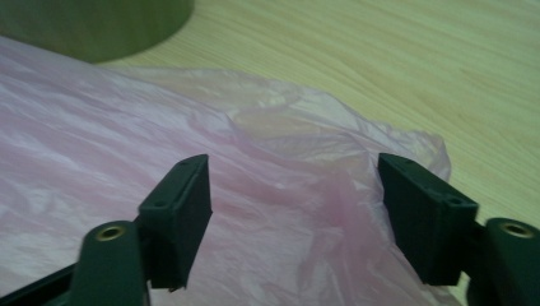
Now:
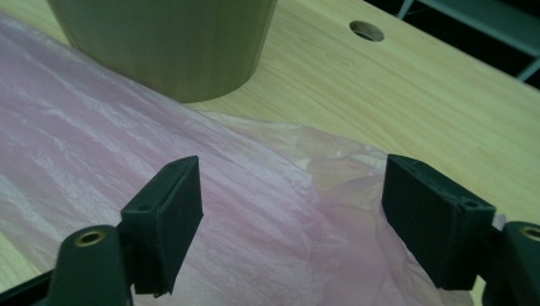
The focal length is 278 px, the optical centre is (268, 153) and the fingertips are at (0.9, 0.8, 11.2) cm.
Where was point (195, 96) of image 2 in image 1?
[110, 52]
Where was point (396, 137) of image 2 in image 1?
[359, 69]
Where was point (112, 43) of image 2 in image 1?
out of view
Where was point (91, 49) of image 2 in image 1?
out of view
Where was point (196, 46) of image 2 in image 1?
out of view
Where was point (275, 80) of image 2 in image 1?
[213, 26]
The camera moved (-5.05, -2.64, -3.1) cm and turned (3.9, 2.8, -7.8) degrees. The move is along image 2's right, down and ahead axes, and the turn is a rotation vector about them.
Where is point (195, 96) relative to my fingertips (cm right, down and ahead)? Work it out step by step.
In image 1: (110, 52)
Lens distortion: small
With the camera's turn undone = (110, 52) rotated by (-3.9, -2.8, 7.8) degrees = (110, 49)
Disparity in x = 110 - 195 = -85 px
Pixels from centre = 110 - 268 = -158 px
Depth = (focal length × move right - pixels from centre × move ahead) / disparity = (278 × (-5.05) - (-158) × (-3.1)) / (-85) = (-1403.9 - 489.8) / (-85) = -1893.7 / (-85) = 22.3 cm
Right of the camera = (x - centre x) × depth / focal length = (195 - 268) × 22.3 / 278 = -5.9 cm
Down from the camera = (y - centre y) × depth / focal length = (96 - 153) × 22.3 / 278 = -4.6 cm
From the fingertips = (right, down, depth) - fingertips = (-5.9, -4.6, 22.3) - (0.9, 0.8, 11.2) = (-6.8, -5.4, 11.1) cm
Between the fingers? no
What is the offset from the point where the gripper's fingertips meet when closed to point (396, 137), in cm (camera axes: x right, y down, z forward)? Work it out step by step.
In image 1: (359, 69)
Lens distortion: small
With the camera's turn undone = (359, 69) rotated by (-3.9, -2.8, 7.8) degrees = (352, 102)
Disparity in x = 352 - 396 = -44 px
Pixels from centre = 352 - 268 = 84 px
Depth = (focal length × move right - pixels from centre × move ahead) / disparity = (278 × (-5.05) - 84 × (-3.1)) / (-44) = (-1403.9 - (-260.4)) / (-44) = -1143.5 / (-44) = 26.0 cm
Right of the camera = (x - centre x) × depth / focal length = (396 - 268) × 26.0 / 278 = 12.0 cm
Down from the camera = (y - centre y) × depth / focal length = (137 - 153) × 26.0 / 278 = -1.5 cm
From the fingertips = (right, down, depth) - fingertips = (12.0, -1.5, 26.0) - (0.9, 0.8, 11.2) = (11.1, -2.3, 14.8) cm
Between the fingers? no
